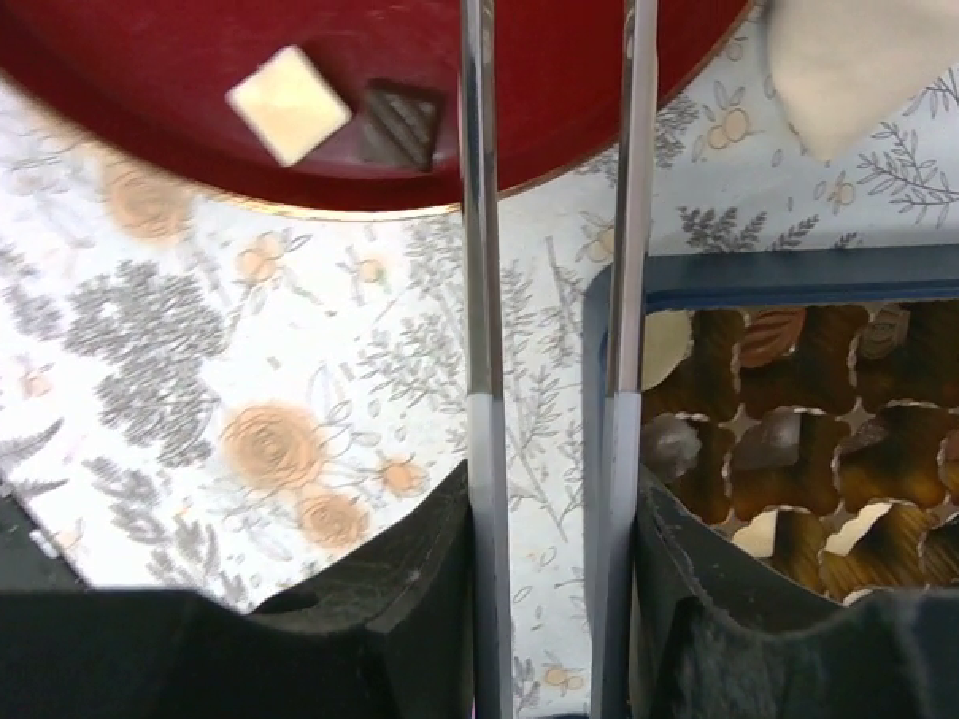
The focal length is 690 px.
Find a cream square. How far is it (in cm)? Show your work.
Position in the image: (286, 102)
Edges: (256, 133), (322, 79)
Size in the image = sqrt((322 - 256)^2 + (133 - 79)^2) = 85 px
Real size ≈ 2.8 cm
Depth = focal length * real size / size in the image = 690 * 2.8 / 85 = 22.7 cm
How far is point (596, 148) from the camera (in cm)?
22.3
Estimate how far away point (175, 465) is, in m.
0.285
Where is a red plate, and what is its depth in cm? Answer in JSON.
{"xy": [132, 64], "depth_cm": 22.3}
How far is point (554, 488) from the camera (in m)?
0.303
